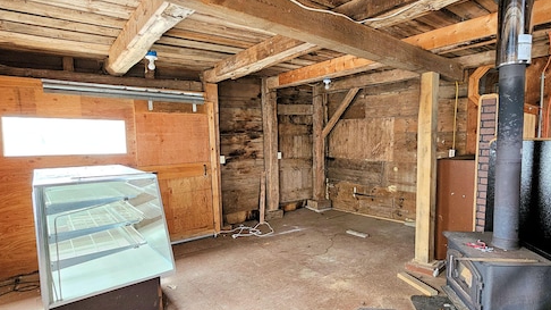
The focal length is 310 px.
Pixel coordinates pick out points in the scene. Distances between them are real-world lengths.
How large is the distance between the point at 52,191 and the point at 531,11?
3.46 m

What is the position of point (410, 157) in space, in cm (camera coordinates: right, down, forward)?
(219, 4, 481)

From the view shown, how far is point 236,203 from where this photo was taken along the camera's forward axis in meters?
5.13

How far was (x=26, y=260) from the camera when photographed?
135 inches

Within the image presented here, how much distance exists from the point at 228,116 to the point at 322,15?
305cm

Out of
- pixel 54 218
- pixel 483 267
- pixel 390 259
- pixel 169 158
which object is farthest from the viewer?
pixel 169 158

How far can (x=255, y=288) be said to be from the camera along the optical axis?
9.58 ft

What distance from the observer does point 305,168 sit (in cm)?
597

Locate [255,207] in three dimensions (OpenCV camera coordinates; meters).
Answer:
(-0.33, 0.90, 5.32)

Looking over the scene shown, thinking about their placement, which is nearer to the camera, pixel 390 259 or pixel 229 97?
pixel 390 259

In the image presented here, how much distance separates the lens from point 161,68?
4.25 metres

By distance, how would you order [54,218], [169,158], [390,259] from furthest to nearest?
[169,158] → [390,259] → [54,218]

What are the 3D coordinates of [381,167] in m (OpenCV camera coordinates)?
(1.85, 0.22, 5.22)

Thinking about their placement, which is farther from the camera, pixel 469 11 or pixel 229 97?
pixel 229 97

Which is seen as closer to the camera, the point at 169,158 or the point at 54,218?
the point at 54,218

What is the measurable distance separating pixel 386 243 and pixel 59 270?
3.47 m

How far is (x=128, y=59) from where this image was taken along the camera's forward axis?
10.0ft

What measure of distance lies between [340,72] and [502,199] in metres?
2.31

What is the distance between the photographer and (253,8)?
1.77m

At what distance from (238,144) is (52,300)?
3312mm

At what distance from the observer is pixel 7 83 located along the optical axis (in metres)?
3.35

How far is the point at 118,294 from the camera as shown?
2.34 m

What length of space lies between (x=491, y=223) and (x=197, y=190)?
142 inches
